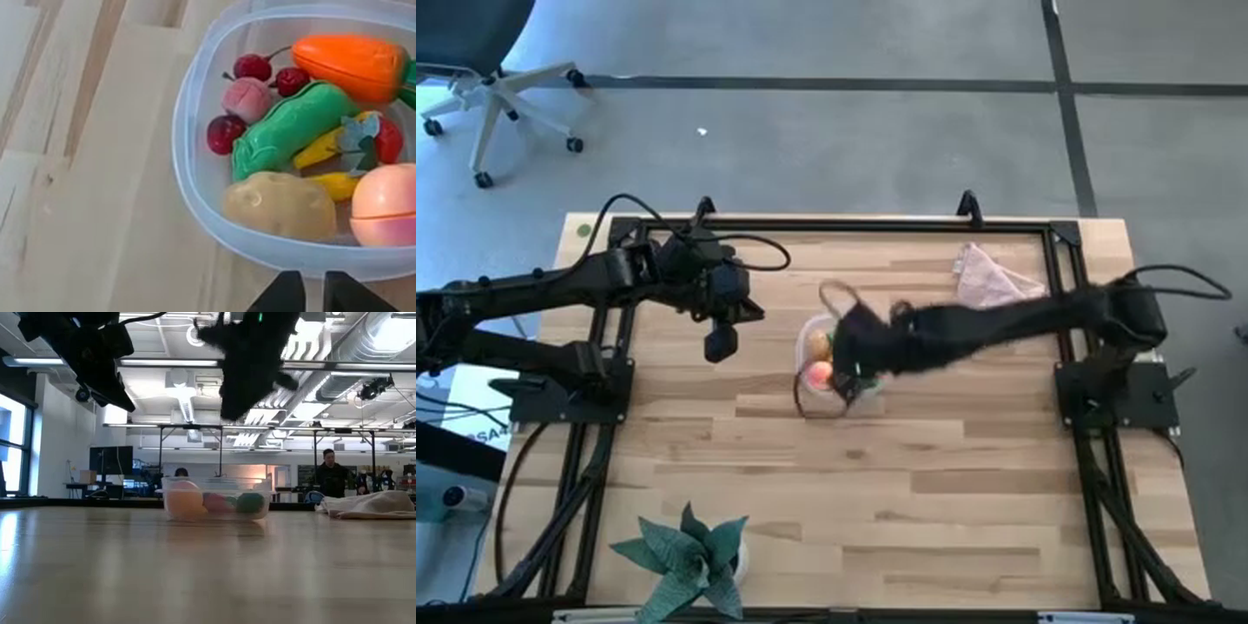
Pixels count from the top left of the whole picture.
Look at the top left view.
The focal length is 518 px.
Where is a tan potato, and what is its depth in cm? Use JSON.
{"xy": [279, 204], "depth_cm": 27.1}
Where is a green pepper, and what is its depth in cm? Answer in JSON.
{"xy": [295, 126], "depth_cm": 29.3}
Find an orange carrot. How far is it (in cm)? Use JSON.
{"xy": [354, 67], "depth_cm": 30.5}
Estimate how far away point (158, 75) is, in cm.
34.7
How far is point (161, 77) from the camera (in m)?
0.347
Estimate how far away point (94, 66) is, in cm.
34.8
